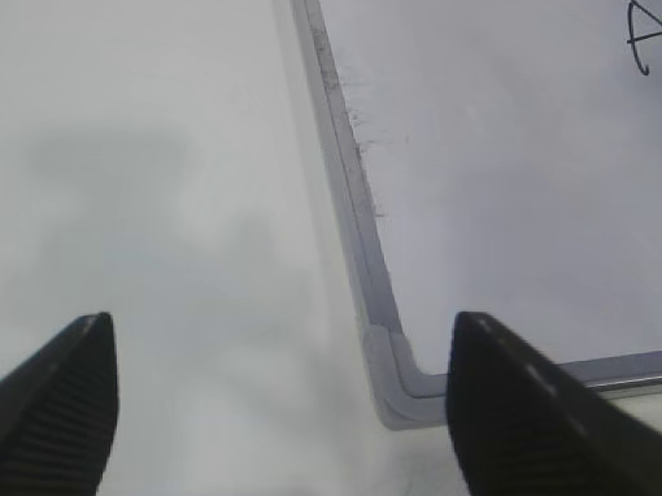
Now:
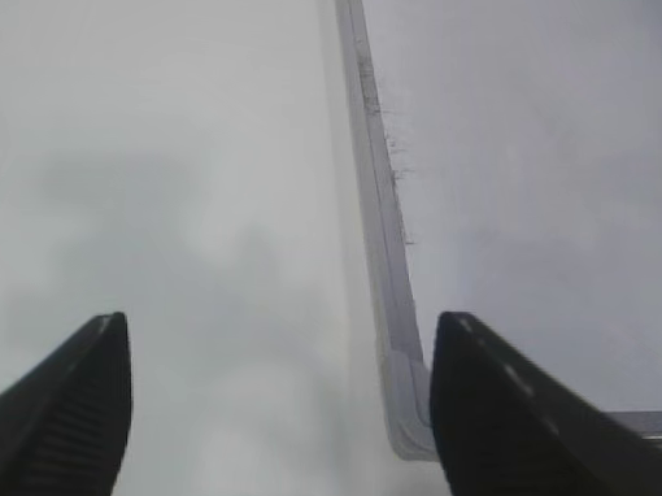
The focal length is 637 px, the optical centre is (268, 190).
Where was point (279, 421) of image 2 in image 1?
[267, 407]
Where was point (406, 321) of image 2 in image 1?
[383, 294]
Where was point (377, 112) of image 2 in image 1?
[336, 85]
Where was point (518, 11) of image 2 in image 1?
out of view
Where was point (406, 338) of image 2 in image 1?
[384, 311]
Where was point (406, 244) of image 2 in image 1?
[376, 217]
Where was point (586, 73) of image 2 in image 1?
[541, 21]
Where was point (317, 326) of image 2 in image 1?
[296, 309]
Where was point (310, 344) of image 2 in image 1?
[291, 328]
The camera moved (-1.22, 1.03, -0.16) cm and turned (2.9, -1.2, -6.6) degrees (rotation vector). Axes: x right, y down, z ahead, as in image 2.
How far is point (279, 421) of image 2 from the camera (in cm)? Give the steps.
Match in image 1: (267, 407)
Lens distortion: small
Without the rotation = (267, 407) rotated by (-2.9, 1.2, 6.6) degrees = (253, 443)
Disparity in x = 253 - 279 = -26 px
Pixels from centre = 253 - 268 = -15 px
Depth = (focal length * move right - pixels from centre * move ahead) / disparity = (637 * (-1.22) - (-15) * (-0.16)) / (-26) = (-777.14 - 2.4) / (-26) = -779.54 / (-26) = 30.0 cm
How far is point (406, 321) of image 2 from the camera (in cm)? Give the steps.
Match in image 1: (383, 294)
Lens distortion: small
Without the rotation = (383, 294) rotated by (-2.9, 1.2, 6.6) degrees = (383, 341)
Disparity in x = 383 - 406 = -23 px
Pixels from centre = 383 - 268 = 115 px
Depth = (focal length * move right - pixels from centre * move ahead) / disparity = (637 * (-1.22) - 115 * (-0.16)) / (-23) = (-777.14 - (-18.4)) / (-23) = -758.74 / (-23) = 33.0 cm
